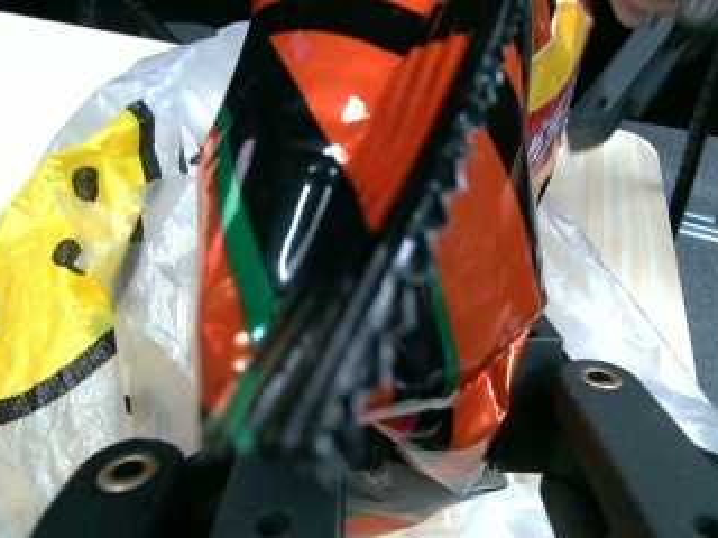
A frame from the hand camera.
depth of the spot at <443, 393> about 6.1 centimetres
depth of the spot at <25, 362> about 10.7 centimetres
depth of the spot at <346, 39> about 6.0 centimetres
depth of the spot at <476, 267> about 6.0 centimetres
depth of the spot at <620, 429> about 6.2 centimetres
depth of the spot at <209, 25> about 147.4 centimetres
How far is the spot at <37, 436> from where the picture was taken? about 10.5 centimetres
